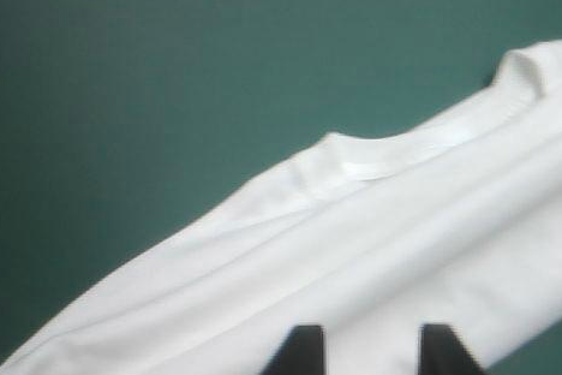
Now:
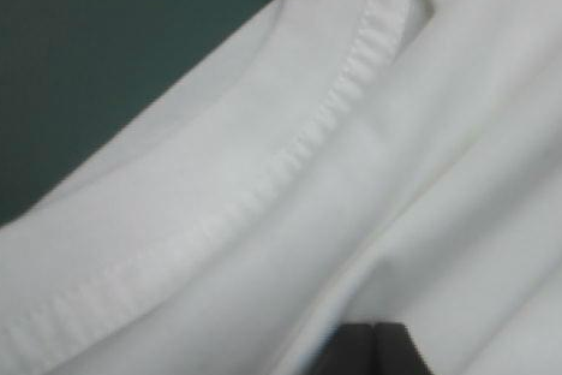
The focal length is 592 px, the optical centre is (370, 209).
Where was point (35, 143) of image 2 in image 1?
[392, 117]
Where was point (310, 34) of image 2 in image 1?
[480, 100]
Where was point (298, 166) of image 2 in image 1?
[470, 138]
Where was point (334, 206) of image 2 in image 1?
[481, 151]
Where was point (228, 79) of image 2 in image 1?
[450, 110]
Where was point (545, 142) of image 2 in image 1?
out of view
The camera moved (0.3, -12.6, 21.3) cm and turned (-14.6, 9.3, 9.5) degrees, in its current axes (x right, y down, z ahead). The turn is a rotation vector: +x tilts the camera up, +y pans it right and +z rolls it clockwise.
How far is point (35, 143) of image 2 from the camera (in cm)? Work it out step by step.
In image 1: (392, 117)
Lens distortion: small
With the camera's turn undone = (392, 117) rotated by (14.6, -9.3, -9.5) degrees = (263, -43)
Parallax in x = 263 - 35 = 228 px
Pixels from centre = 263 - 370 = -107 px
Depth = (focal length × move right - pixels from centre × move ahead) / parallax = (592 × 0.3 - (-107) × 21.3) / 228 = (177.6 - (-2279.1)) / 228 = 2456.7 / 228 = 10.8 cm
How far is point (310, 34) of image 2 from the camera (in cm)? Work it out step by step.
In image 1: (480, 100)
Lens distortion: small
With the camera's turn undone = (480, 100) rotated by (14.6, -9.3, -9.5) degrees = (354, -74)
Parallax in y = -74 - 34 = -108 px
Pixels from centre = -74 - 209 = -283 px
Depth = (focal length × move down - pixels from centre × move ahead) / parallax = (592 × (-12.6) - (-283) × 21.3) / (-108) = (-7459.2 - (-6027.9)) / (-108) = -1431.3 / (-108) = 13.3 cm
